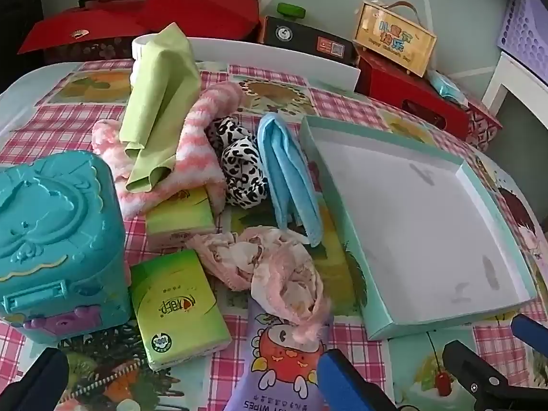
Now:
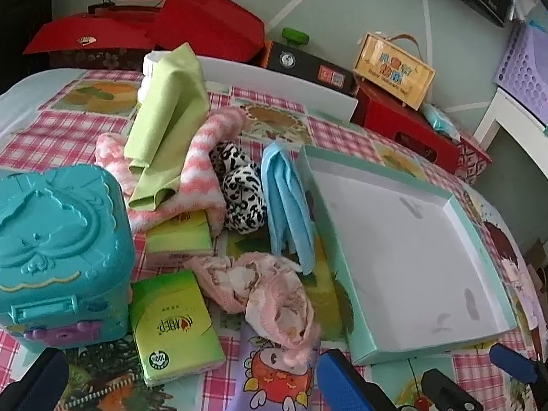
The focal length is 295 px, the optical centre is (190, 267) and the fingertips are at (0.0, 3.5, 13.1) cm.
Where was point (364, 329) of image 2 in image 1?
[378, 302]
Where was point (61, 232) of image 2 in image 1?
[48, 218]
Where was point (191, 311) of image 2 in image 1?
[193, 291]
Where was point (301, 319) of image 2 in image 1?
[310, 293]
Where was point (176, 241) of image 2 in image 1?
[177, 220]
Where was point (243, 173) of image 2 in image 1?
[241, 146]
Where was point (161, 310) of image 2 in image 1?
[162, 291]
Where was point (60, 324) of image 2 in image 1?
[57, 311]
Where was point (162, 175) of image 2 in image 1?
[158, 155]
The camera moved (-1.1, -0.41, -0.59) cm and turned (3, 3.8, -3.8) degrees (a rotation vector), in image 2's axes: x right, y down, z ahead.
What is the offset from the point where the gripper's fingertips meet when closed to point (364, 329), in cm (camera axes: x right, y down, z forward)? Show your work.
In image 1: (378, 302)
Lens distortion: noticeable, but triangulation still works here
Without the rotation = (378, 302) rotated by (-3, -3.8, 3.8) degrees = (350, 328)
Parallax in x = 350 - 364 = -14 px
Pixels from centre = 350 - 190 = 160 px
Depth = (focal length × move right - pixels from centre × move ahead) / parallax = (295 × (-1.1) - 160 × (-0.59)) / (-14) = (-324.5 - (-94.4)) / (-14) = -230.1 / (-14) = 16.4 cm
Right of the camera ≈ 11.3 cm
Down from the camera ≈ 4.0 cm
From the fingertips = (right, down, depth) - fingertips = (11.3, 4.0, 16.4) - (0.0, 3.5, 13.1) = (11.3, 0.5, 3.3) cm
Between the fingers? no
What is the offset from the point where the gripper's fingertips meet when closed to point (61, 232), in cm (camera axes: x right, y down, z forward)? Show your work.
In image 1: (48, 218)
Lens distortion: too large to triangulate
Estimated depth ≈ 11.2 cm
Right of the camera ≈ -5.3 cm
Down from the camera ≈ -1.4 cm
From the fingertips = (right, down, depth) - fingertips = (-5.3, -1.4, 11.2) - (0.0, 3.5, 13.1) = (-5.3, -4.9, -1.9) cm
Between the fingers? no
